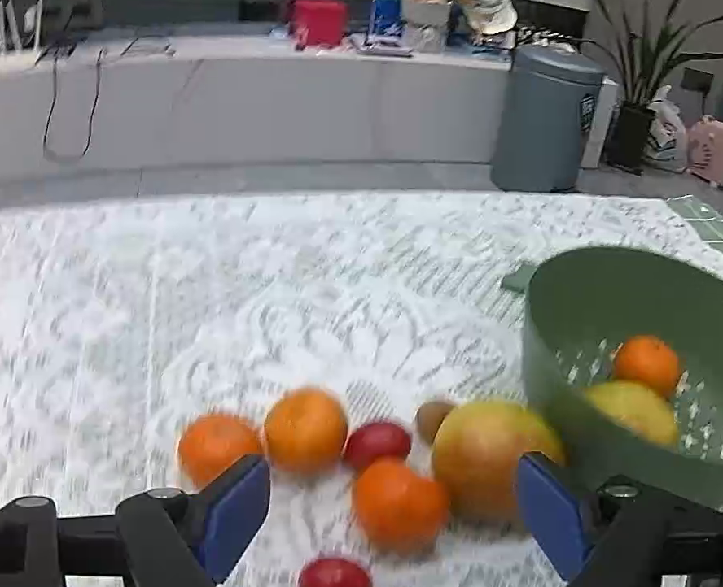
Find the depth of the surface at x=170, y=456.
A) 63.5 centimeters
B) 15.7 centimeters
C) 31.5 centimeters
D) 127.8 centimeters
C
Determine whether the surface at x=705, y=72 is located at a distance greater than 390 centimeters from the camera.
A) No
B) Yes
A
Please report how much more distance separates the camera from the surface at x=261, y=5 than from the surface at x=352, y=276.
A) 182.4 centimeters
B) 117.6 centimeters
C) 48.9 centimeters
D) 75.9 centimeters
B
distance from camera to the surface at x=491, y=367?
A) 14.1 centimeters
B) 23.8 centimeters
C) 68.2 centimeters
D) 40.3 centimeters
D
Tell me how far into the scene the surface at x=148, y=97 sits, measured from the camera.
A) 454.6 centimeters
B) 143.8 centimeters
C) 80.9 centimeters
D) 255.7 centimeters
B
what depth is the surface at x=327, y=280 at
A) 25.8 centimeters
B) 46.9 centimeters
B
